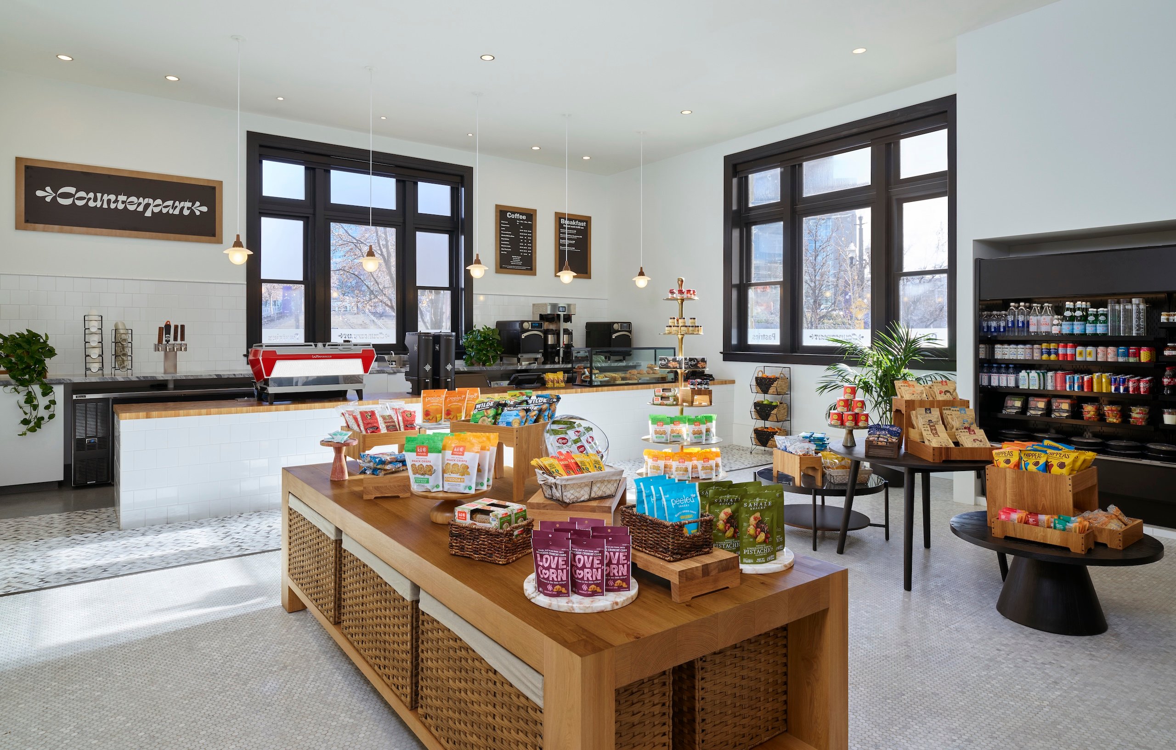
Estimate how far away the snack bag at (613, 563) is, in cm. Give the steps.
Opposite edges: (610, 526), (616, 591)
Real span ≈ 15.2 cm
Span in the image = sqrt((616 - 610)^2 + (591 - 526)^2) = 65 px
Focal length ≈ 680 px
Distance from the camera = focal length * real span / span in the image = 680 * 15.2 / 65 = 159.0 cm
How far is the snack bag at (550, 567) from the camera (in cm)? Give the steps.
Opposite edges: (551, 531), (553, 597)
Real span ≈ 15.1 cm
Span in the image = sqrt((553 - 551)^2 + (597 - 531)^2) = 66 px
Distance from the camera = focal length * real span / span in the image = 680 * 15.1 / 66 = 155.6 cm
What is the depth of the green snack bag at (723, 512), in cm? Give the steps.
Opposite edges: (722, 481), (722, 549)
Real span ≈ 17.3 cm
Span in the image = 549 - 481 = 68 px
Distance from the camera = focal length * real span / span in the image = 680 * 17.3 / 68 = 173.0 cm
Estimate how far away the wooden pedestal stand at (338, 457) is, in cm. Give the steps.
Opposite edges: (338, 441), (338, 481)
Real span ≈ 16.6 cm
Span in the image = 481 - 441 = 40 px
Distance from the camera = focal length * real span / span in the image = 680 * 16.6 / 40 = 282.2 cm
